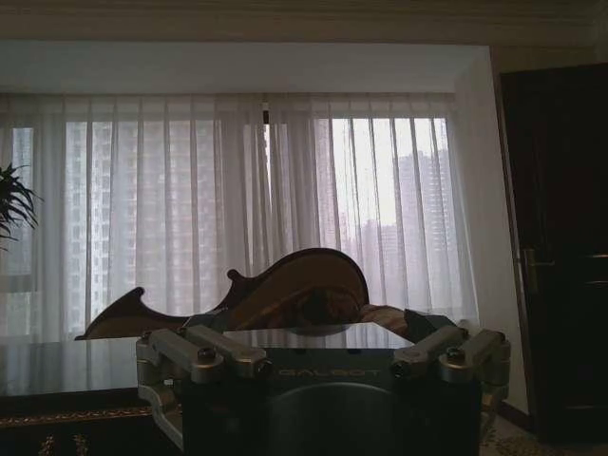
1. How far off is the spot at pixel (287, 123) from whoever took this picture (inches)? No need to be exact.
116 in
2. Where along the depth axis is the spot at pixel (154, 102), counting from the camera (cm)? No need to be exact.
282 cm
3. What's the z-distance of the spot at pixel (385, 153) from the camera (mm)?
2990 mm
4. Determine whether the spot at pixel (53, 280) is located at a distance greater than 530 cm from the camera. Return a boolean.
false
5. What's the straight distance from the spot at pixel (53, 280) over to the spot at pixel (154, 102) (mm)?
1502 mm
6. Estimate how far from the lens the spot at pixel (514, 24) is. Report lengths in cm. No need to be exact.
218 cm
